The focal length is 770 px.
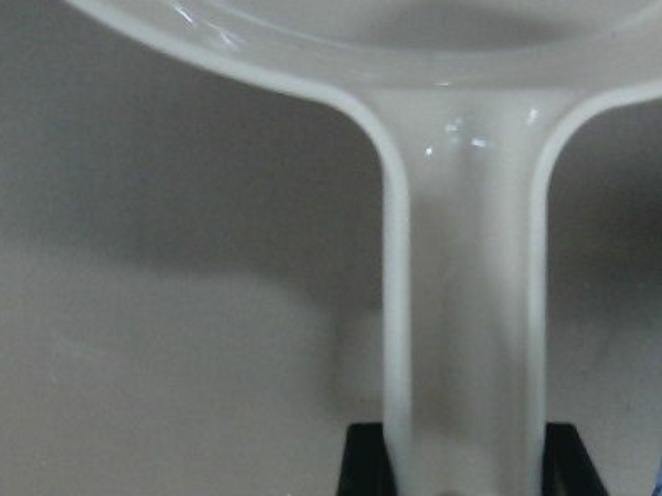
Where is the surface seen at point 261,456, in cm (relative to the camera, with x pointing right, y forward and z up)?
(-2.1, 23.0, -6.3)

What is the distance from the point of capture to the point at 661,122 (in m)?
0.213

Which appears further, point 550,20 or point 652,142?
point 652,142

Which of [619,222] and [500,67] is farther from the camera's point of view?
[619,222]

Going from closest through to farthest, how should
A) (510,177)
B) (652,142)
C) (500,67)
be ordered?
(510,177), (500,67), (652,142)

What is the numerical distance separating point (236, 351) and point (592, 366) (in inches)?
4.15

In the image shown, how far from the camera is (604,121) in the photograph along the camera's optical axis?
213 mm

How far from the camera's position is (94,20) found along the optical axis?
0.704 ft

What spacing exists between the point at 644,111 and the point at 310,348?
0.116 m

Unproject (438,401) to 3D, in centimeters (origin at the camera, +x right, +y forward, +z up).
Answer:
(2.1, 15.1, -3.1)

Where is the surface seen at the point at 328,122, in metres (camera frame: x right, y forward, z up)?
(0.000, 0.216, 0.034)

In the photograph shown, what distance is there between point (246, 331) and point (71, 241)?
0.178ft

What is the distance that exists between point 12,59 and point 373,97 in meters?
0.114

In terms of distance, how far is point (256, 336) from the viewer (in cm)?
22.5

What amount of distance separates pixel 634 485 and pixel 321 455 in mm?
98

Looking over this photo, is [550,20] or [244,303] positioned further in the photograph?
[244,303]

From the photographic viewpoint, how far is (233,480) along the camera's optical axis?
23.2 cm

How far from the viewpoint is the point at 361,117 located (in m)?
0.149

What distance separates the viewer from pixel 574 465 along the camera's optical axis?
0.127m

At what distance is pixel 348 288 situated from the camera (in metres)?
0.222

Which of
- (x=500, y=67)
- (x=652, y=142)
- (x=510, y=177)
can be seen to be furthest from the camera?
(x=652, y=142)

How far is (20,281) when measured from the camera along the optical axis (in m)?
0.225

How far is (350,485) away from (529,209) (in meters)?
0.062
